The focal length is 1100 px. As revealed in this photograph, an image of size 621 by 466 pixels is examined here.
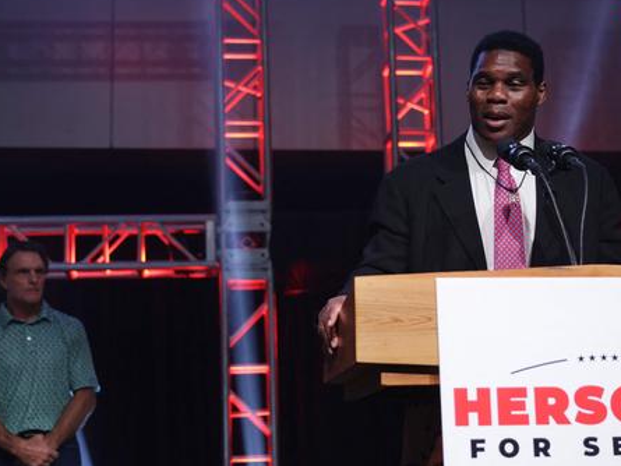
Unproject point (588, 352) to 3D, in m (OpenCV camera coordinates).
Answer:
(0.35, 0.15, 1.38)

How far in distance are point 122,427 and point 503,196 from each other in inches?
224

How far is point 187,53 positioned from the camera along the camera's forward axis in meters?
6.78

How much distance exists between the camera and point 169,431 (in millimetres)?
7196

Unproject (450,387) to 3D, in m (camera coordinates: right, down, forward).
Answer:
(0.17, 0.19, 1.36)

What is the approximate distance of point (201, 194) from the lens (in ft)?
25.0

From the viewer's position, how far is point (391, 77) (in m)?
5.94

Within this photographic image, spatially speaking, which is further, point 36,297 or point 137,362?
point 137,362

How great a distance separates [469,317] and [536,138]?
0.68 m

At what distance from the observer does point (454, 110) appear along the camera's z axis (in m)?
6.78

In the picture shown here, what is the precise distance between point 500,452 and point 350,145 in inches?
217

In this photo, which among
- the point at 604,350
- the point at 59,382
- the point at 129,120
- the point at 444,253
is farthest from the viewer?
the point at 129,120

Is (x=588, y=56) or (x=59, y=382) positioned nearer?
(x=59, y=382)

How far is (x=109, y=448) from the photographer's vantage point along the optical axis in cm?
715

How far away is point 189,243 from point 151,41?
1.79 meters

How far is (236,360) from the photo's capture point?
6.01 m

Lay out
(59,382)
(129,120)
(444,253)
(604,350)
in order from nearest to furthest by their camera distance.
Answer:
(604,350) < (444,253) < (59,382) < (129,120)

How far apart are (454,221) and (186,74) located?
16.7ft

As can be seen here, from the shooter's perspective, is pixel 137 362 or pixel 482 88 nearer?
pixel 482 88

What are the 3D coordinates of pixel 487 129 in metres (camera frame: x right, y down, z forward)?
(0.31, -0.18, 1.91)

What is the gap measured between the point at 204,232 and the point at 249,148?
0.58m

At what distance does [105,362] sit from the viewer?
7.21 m

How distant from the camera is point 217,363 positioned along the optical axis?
288 inches
